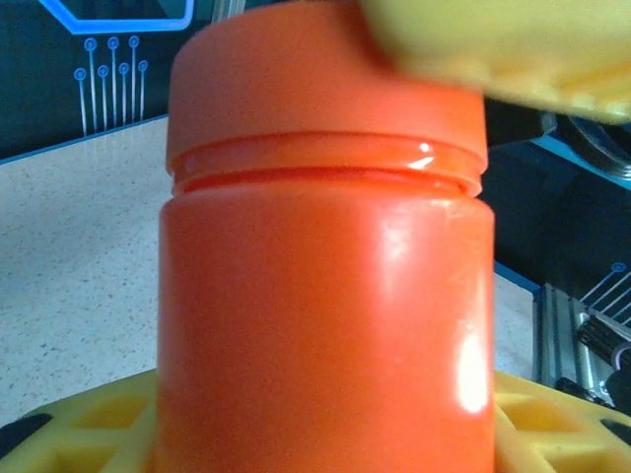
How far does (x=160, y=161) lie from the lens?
1.932 ft

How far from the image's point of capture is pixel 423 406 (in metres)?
0.047

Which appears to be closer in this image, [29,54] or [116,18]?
[29,54]

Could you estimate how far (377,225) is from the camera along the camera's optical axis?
4.5 cm

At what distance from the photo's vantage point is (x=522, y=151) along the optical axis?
1.944 ft

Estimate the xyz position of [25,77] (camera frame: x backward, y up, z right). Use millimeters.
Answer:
(-478, 200, -365)

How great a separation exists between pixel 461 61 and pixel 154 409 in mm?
68

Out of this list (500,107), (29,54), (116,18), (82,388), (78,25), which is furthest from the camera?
(116,18)

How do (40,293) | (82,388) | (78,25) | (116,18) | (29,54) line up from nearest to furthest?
(82,388) → (40,293) → (29,54) → (78,25) → (116,18)

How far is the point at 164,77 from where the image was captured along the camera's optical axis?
26.53 inches

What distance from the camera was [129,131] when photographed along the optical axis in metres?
0.623

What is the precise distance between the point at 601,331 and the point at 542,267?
0.426 ft

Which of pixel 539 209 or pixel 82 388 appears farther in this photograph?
pixel 539 209

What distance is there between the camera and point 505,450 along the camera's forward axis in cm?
5.3

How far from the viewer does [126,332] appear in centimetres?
36.4

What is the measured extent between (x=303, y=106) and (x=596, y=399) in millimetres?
609

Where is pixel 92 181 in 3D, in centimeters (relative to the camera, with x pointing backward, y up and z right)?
(-50.5, 7.2, -29.6)

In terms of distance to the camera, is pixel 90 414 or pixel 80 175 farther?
pixel 80 175

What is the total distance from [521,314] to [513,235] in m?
0.146

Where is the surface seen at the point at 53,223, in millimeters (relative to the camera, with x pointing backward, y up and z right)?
(-434, 15, -299)

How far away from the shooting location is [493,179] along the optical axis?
2.066 ft

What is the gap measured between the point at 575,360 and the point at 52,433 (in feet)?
2.109
